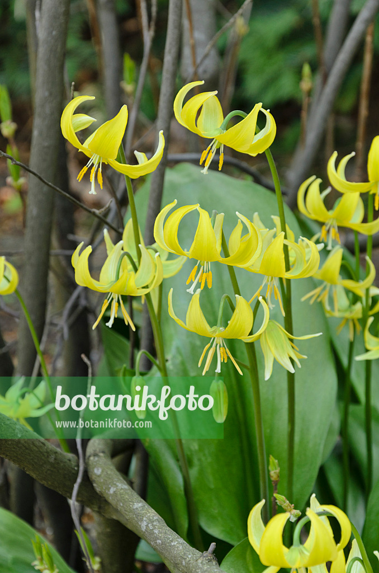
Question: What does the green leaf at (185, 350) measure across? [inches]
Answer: roughly 4.1 inches

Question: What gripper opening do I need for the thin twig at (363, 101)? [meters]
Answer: Looks like 0.008 meters.

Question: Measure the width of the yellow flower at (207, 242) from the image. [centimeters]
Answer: It's about 5.1 centimeters across.

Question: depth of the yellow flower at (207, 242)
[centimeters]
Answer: The depth is 34.7 centimeters.

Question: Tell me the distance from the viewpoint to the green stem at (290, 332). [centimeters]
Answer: I'd estimate 41.2 centimeters.

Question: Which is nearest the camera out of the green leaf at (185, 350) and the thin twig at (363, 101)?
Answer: The green leaf sits closer.

